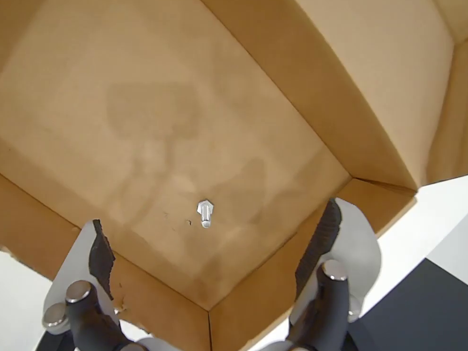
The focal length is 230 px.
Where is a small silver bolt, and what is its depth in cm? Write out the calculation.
Location: (203, 212)
Edge pixels: (202, 226), (206, 200)
Apparent size = sqrt((206 - 202)**2 + (226 - 200)**2) = 26 px
Physical size ~ 2.4 cm
Depth = focal length * physical size / apparent size = 230 * 2.4 / 26 = 21.2 cm
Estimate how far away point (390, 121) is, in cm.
13.6
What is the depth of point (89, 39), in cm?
15.6
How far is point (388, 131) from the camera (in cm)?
13.4
